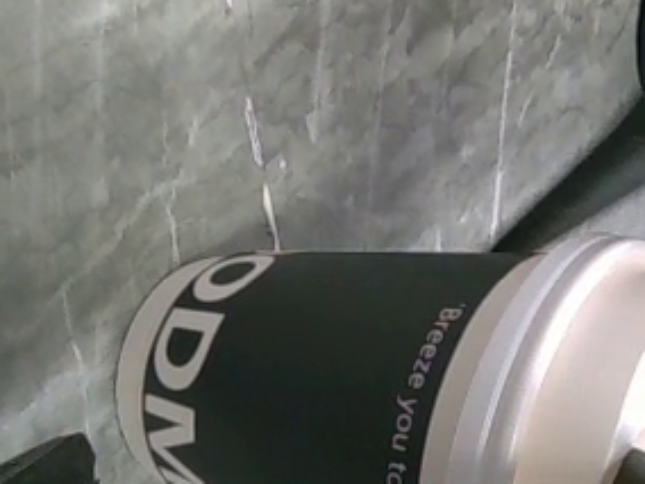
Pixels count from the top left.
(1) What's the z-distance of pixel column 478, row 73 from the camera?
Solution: 31.8 cm
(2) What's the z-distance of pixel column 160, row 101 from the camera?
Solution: 21.3 cm
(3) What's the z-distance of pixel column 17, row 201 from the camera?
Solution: 18.7 cm
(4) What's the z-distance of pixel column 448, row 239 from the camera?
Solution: 31.5 cm
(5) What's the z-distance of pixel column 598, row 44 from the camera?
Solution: 39.1 cm
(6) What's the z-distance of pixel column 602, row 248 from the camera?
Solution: 14.9 cm
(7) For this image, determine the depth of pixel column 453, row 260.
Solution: 16.7 cm
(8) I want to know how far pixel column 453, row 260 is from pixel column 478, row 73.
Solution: 16.6 cm
